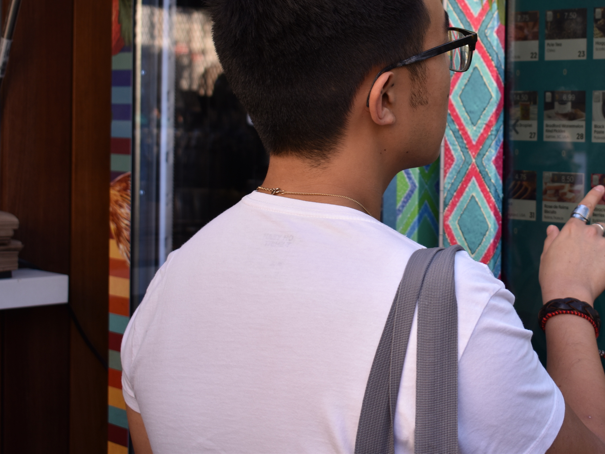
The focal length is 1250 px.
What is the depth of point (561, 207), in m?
1.675
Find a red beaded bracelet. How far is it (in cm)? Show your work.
Location: (570, 312)
Endpoints: (540, 318), (598, 322)
Apparent span = √((598 - 540)² + (322 - 318)²) = 58 px
Actual span ≈ 5.7 cm
Depth = focal length · actual span / apparent span = 1250 · 5.7 / 58 = 122.8 cm
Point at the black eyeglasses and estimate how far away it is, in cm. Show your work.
Location: (453, 46)
Endpoints: (371, 83), (476, 40)
Apparent span = √((476 - 371)² + (83 - 40)²) = 113 px
Actual span ≈ 11.2 cm
Depth = focal length · actual span / apparent span = 1250 · 11.2 / 113 = 123.9 cm
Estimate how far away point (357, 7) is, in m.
1.093
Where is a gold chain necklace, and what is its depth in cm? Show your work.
Location: (311, 195)
Endpoints: (256, 187), (370, 213)
Apparent span = √((370 - 256)² + (213 - 187)²) = 117 px
Actual span ≈ 10.6 cm
Depth = focal length · actual span / apparent span = 1250 · 10.6 / 117 = 113.2 cm
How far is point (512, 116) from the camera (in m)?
1.714
